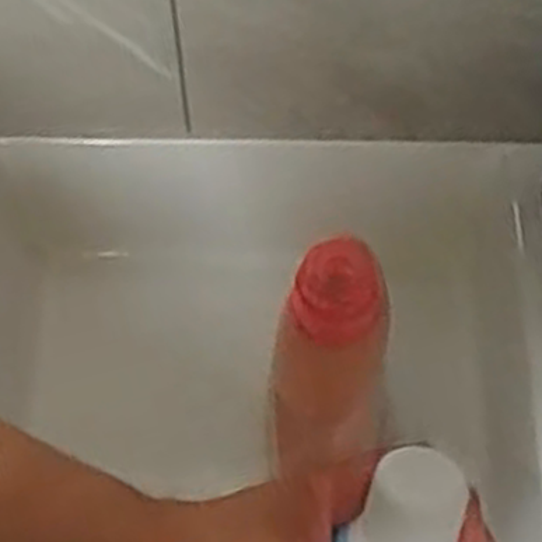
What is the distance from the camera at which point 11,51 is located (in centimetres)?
66.6

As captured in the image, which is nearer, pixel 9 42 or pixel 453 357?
pixel 9 42

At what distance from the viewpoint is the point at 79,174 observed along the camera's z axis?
77.6 cm

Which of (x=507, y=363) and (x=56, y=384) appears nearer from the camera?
(x=507, y=363)

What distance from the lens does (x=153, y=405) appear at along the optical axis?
0.837 m

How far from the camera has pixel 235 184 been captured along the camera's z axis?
0.786 m

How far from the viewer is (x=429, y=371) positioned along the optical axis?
745mm

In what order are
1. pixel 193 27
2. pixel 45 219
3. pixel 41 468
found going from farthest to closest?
pixel 45 219, pixel 193 27, pixel 41 468

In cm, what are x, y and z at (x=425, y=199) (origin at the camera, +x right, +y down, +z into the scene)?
(10.6, -4.9, 76.5)

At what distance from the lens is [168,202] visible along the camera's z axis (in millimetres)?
792

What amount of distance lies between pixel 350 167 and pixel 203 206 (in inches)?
4.31

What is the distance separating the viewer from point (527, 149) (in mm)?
730

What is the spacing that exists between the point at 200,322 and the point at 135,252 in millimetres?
72

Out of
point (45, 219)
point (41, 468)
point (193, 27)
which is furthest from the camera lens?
point (45, 219)

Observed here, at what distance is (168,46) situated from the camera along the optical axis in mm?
662

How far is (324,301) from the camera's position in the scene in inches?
22.33

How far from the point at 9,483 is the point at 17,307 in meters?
0.402

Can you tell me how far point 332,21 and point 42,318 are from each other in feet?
1.073

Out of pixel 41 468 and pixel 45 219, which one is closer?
pixel 41 468

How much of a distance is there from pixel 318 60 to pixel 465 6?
9.6 cm

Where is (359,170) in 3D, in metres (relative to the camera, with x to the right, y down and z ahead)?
(0.061, -0.070, 0.770)

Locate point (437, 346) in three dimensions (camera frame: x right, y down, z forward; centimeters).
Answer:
(11.2, 5.1, 74.6)

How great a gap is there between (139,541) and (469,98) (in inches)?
14.83
